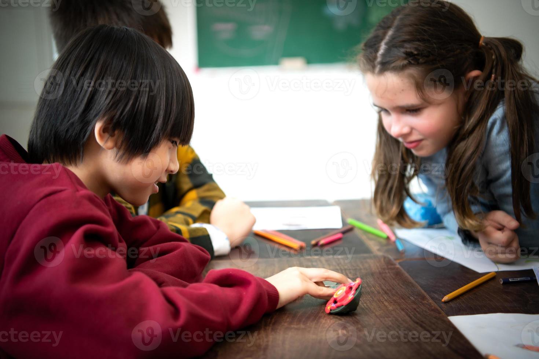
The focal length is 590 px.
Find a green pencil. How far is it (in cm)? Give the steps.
Position in the image: (366, 228)
Edge pixels: (348, 220), (387, 237)
Span in pixels = sqrt((387 - 348)^2 + (237 - 220)^2) = 43 px
Real span ≈ 8.4 cm
Distance from the camera = focal length * real span / span in pixels = 590 * 8.4 / 43 = 115.3 cm
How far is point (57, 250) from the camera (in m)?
0.657
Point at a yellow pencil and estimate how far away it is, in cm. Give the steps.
Position in the image: (469, 287)
Edge pixels: (442, 301), (495, 273)
Span in pixels = sqrt((495 - 442)^2 + (301 - 273)^2) = 60 px
Real span ≈ 8.9 cm
Distance from the camera = focal length * real span / span in pixels = 590 * 8.9 / 60 = 87.5 cm
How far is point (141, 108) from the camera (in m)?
0.776
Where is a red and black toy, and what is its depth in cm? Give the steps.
Position in the image: (345, 299)
Edge pixels: (329, 314), (360, 283)
Span in pixels = sqrt((360 - 329)^2 + (314 - 283)^2) = 44 px
Real span ≈ 5.8 cm
Distance from the camera = focal length * real span / span in pixels = 590 * 5.8 / 44 = 77.8 cm
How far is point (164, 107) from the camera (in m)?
0.797
